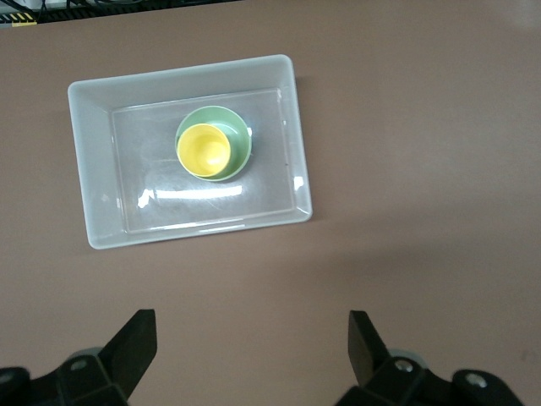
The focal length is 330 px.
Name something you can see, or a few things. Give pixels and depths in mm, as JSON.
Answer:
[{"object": "cup", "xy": [203, 150], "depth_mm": 503}]

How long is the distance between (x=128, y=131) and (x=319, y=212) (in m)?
0.358

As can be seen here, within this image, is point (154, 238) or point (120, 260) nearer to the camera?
point (154, 238)

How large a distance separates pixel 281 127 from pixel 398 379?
0.506 meters

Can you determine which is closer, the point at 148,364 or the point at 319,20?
the point at 148,364

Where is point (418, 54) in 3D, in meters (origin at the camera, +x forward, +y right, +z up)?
(0.572, 0.257, 0.268)

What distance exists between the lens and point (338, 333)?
0.570 metres

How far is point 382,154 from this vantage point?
1.874 ft

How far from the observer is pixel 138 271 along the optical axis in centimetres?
56.1

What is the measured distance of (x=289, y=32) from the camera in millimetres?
568

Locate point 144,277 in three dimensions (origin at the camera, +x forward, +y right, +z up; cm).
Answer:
(56.2, -22.0, -12.2)

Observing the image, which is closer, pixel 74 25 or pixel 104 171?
pixel 104 171

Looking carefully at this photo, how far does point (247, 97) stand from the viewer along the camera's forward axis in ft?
1.856

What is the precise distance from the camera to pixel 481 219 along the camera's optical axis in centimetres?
57.6

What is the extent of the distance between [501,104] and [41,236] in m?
0.835

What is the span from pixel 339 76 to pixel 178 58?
280 millimetres

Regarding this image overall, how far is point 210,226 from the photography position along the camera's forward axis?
0.563m

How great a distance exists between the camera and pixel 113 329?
22.06 inches
